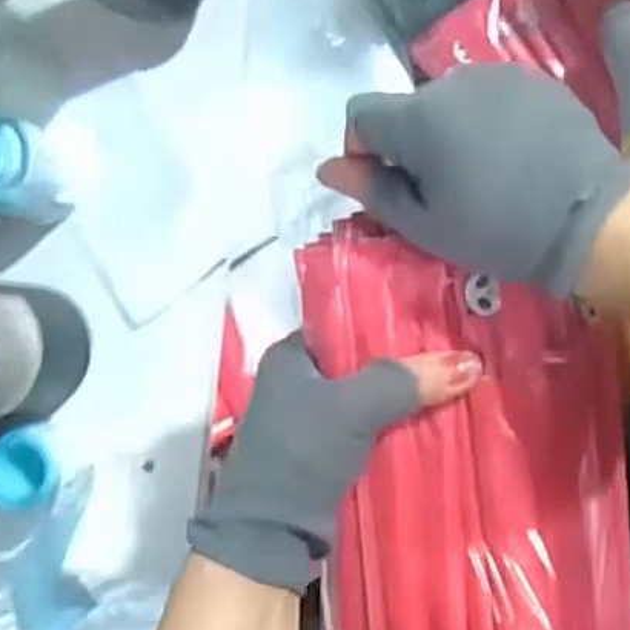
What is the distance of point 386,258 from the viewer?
1.243 feet

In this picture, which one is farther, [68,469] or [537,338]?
[68,469]

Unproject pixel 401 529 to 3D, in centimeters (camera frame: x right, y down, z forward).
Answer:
(3.8, 9.3, 39.0)

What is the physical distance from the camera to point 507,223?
0.326 meters

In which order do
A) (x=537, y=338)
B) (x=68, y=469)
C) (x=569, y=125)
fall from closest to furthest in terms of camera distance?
(x=569, y=125)
(x=537, y=338)
(x=68, y=469)

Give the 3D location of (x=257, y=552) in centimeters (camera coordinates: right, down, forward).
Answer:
(-2.2, 9.4, 36.2)

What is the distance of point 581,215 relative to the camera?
1.037 ft

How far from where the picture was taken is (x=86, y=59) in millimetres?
631

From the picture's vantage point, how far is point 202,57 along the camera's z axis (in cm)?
60.4

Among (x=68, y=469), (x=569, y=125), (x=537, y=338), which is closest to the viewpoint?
(x=569, y=125)

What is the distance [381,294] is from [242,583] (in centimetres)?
12.9

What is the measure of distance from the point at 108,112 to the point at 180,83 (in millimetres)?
52

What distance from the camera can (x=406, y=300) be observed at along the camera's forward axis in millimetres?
375

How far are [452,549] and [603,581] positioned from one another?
6.8cm

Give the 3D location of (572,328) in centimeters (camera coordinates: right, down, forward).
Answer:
(10.8, 0.5, 37.5)

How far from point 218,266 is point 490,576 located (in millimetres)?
307

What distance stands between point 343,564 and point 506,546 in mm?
72

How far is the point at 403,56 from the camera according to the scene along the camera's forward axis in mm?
660

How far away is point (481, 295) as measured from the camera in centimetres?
37.2

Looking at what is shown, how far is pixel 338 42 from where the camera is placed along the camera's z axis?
64.5cm

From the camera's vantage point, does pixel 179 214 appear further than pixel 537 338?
Yes

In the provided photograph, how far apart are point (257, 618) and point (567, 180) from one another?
0.206m

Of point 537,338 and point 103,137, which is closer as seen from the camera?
point 537,338
